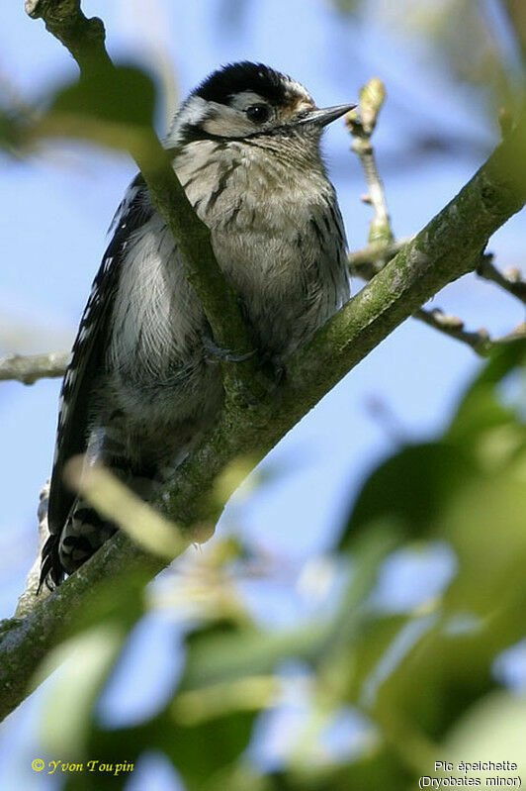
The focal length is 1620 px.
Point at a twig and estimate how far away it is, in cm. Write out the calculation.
Pixel: (367, 156)
Edge pixels: (365, 85), (379, 240)
Apparent span = √((379 − 365)² + (240 − 85)²) = 156 px
True span ≈ 3.6 cm
Distance = focal length × true span / apparent span = 1620 × 3.6 / 156 = 37.4 cm
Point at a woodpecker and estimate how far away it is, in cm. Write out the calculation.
Pixel: (159, 308)
Edge pixels: (41, 581), (302, 86)
Apparent span = √((302 − 41)² + (581 − 86)²) = 560 px
True span ≈ 12.5 cm
Distance = focal length × true span / apparent span = 1620 × 12.5 / 560 = 36.2 cm
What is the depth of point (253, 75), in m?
0.409
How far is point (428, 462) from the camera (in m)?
0.180
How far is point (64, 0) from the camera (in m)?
0.256
